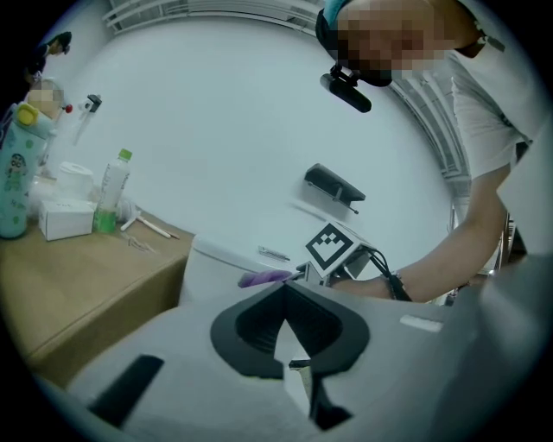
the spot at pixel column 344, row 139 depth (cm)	63
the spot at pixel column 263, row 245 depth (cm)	52
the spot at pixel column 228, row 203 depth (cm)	49
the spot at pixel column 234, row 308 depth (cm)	6
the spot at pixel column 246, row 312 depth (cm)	6
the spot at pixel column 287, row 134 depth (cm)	55
